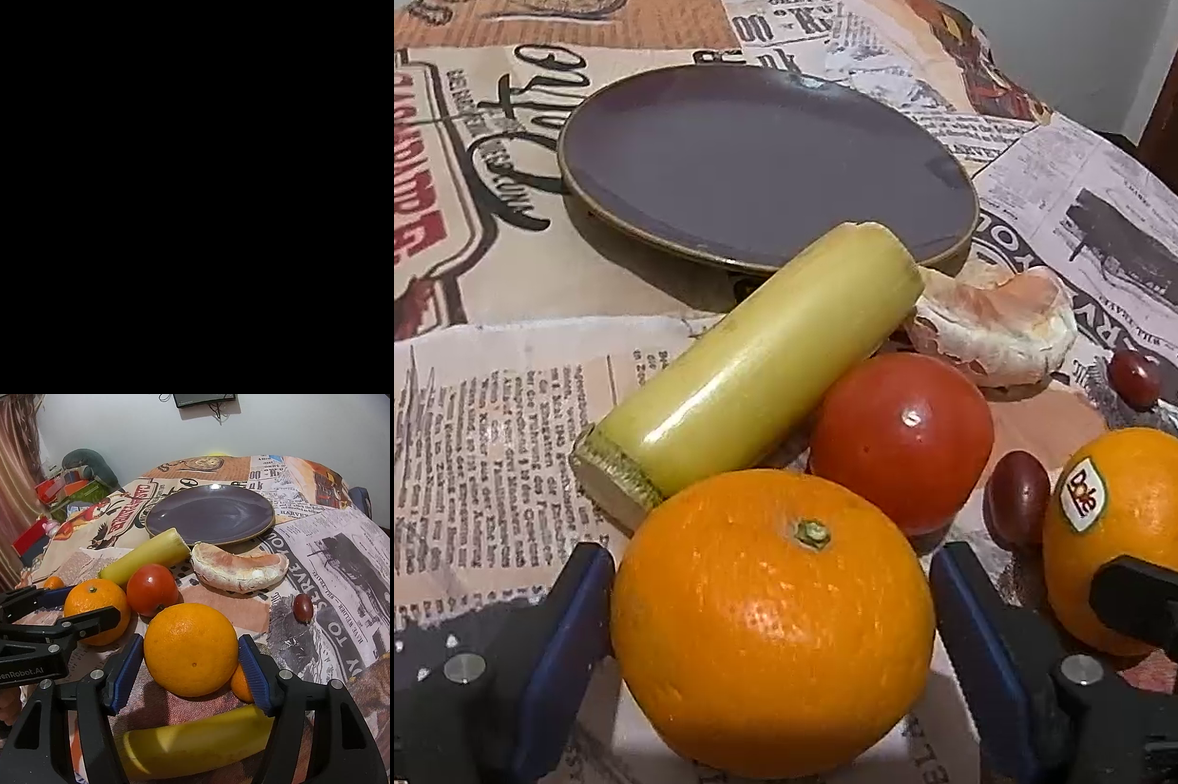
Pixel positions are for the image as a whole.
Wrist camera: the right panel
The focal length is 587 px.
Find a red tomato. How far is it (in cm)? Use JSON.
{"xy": [903, 437], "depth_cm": 13.7}
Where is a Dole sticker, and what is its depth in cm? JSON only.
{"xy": [1084, 498], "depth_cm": 13.0}
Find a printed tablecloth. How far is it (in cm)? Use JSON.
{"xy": [396, 455], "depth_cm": 14.9}
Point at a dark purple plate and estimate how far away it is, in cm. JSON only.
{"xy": [765, 166], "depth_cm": 26.4}
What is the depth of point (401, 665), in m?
0.113
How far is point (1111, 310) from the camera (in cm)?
25.2
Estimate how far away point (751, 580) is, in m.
0.094
